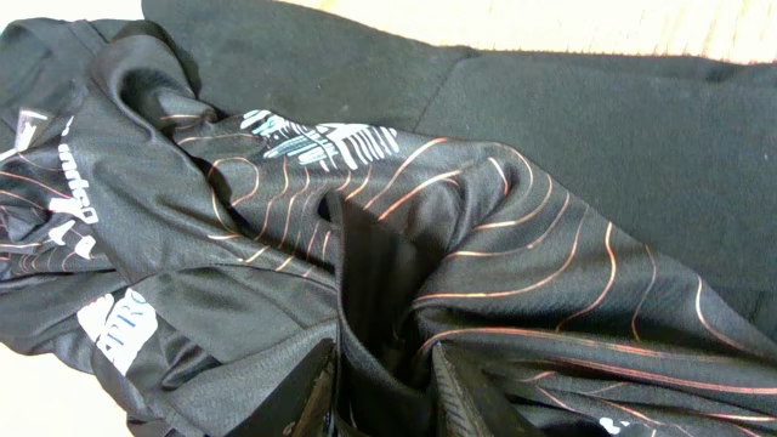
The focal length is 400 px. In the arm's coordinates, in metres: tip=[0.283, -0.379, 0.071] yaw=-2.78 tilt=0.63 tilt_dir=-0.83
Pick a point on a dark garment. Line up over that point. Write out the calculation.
Dark garment: pixel (276, 234)
Spot straight below the gripper: (407, 344)
Error right in the image ≈ -0.059 m
Error up in the image ≈ 0.037 m
Image right, in the arm's axes = (cos(yaw), sin(yaw)) = (cos(-2.78), sin(-2.78)) = (-0.935, -0.354)
Image up, in the arm's axes = (-sin(yaw), cos(yaw)) = (0.354, -0.935)
Move = error right × image right + error up × image up = -0.059 × (-0.935, -0.354) + 0.037 × (0.354, -0.935) = (0.068, -0.014) m
Goal = tip + move = (0.283, -0.379) + (0.068, -0.014) = (0.351, -0.393) m
Length of the move = √(0.068² + (-0.014)²) = 0.069 m
Lined up already (within 0.02 m)? 0.069 ≥ 0.02, so no
